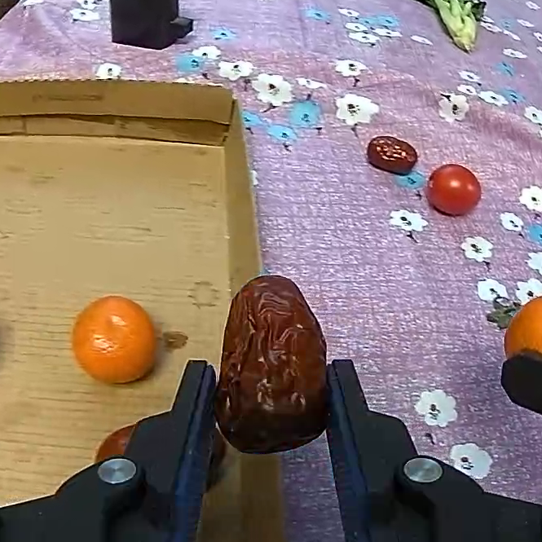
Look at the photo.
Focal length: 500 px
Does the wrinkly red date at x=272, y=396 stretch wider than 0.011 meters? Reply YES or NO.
YES

